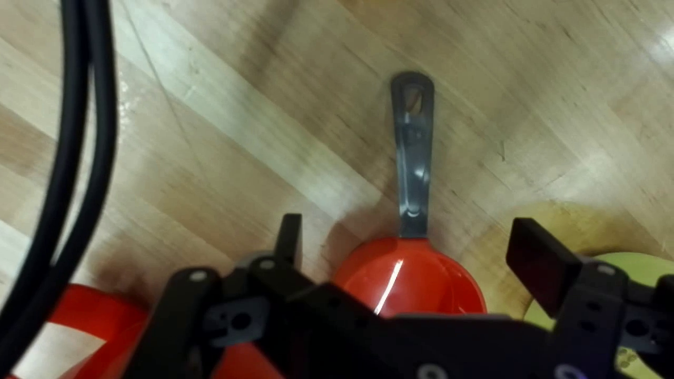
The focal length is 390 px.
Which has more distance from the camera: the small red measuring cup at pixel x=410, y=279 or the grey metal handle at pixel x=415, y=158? small red measuring cup
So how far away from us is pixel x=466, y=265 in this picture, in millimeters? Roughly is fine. 216
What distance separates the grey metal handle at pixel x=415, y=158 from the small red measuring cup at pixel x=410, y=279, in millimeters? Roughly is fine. 70
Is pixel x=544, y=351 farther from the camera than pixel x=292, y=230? no
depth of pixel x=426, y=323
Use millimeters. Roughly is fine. 93
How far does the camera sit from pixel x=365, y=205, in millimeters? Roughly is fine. 200
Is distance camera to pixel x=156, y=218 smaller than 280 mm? yes
